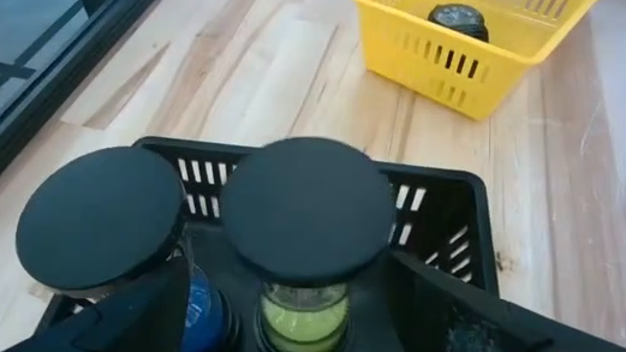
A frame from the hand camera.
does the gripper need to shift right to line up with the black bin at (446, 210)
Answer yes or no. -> yes
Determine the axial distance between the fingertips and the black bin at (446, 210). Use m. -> around 0.060 m
